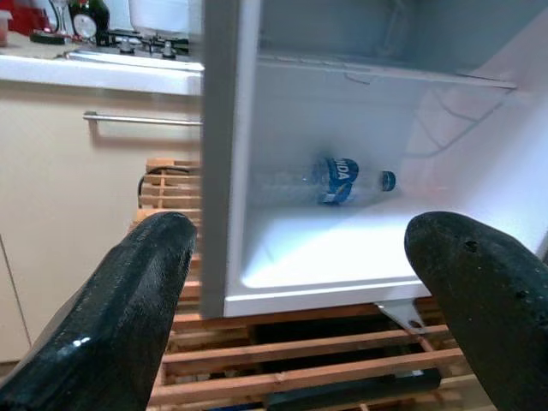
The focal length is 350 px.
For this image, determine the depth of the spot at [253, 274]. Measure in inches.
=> 14.0 in
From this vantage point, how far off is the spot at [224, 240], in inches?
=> 12.3 in
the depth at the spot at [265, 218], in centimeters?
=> 44.9 cm
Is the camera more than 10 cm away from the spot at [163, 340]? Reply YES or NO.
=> NO
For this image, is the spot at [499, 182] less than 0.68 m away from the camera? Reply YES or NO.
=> YES
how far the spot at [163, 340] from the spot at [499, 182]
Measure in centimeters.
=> 50.4 cm
